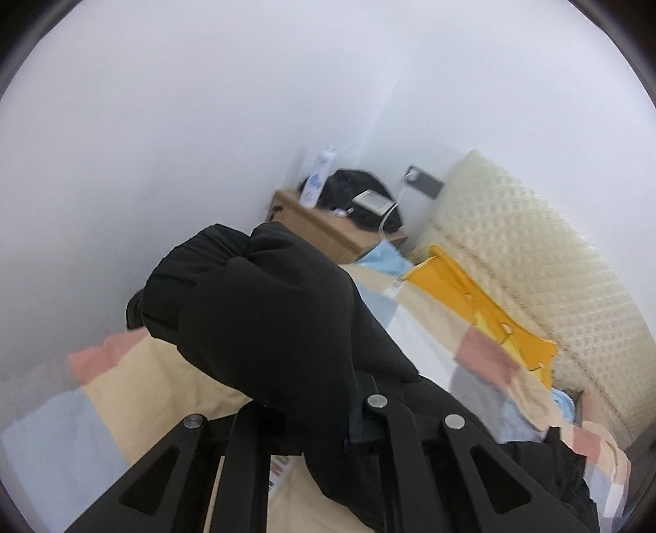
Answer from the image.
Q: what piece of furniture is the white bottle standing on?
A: the white bottle is standing on the wooden nightstand.
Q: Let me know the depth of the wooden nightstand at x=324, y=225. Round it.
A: about 79 centimeters
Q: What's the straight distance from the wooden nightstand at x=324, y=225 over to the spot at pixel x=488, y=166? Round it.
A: about 65 centimeters
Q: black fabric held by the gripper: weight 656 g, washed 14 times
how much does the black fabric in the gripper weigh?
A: the black fabric weighs 656 g.
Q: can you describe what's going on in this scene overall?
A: a black gripper is holding up a bunched piece of black fabric in a bedroom. behind it there's a bed with a patchwork-patterned cover, a yellow pillow and a padded cream headboard. a small wooden nightstand with a few things on top sits in the corner against plain pale walls.
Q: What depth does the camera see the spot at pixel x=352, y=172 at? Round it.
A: about 106 centimeters
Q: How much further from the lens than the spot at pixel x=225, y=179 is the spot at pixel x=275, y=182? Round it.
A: about 16 centimeters
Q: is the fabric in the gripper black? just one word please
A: yes
